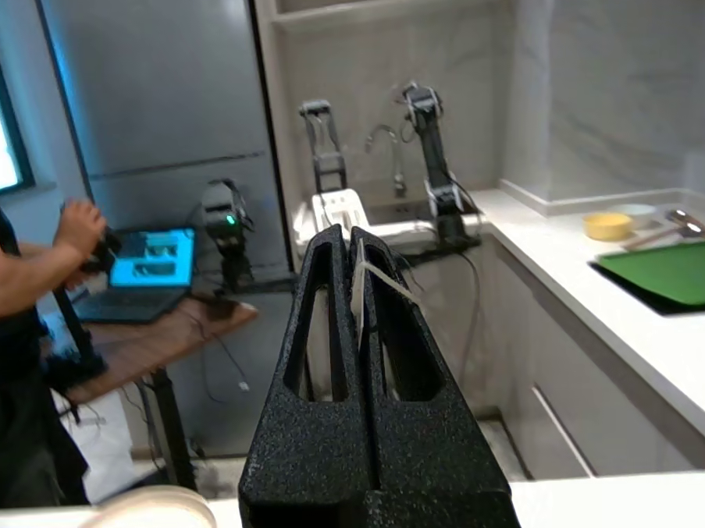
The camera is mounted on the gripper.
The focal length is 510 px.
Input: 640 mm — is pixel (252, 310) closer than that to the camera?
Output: No.
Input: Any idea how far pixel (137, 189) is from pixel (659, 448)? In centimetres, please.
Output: 143.4 cm.
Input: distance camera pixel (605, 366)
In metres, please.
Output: 1.052 m.
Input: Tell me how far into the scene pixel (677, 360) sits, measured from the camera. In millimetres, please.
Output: 856 mm.
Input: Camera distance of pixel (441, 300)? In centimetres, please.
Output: 187.6 cm.
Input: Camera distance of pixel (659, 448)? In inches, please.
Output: 34.9 in.
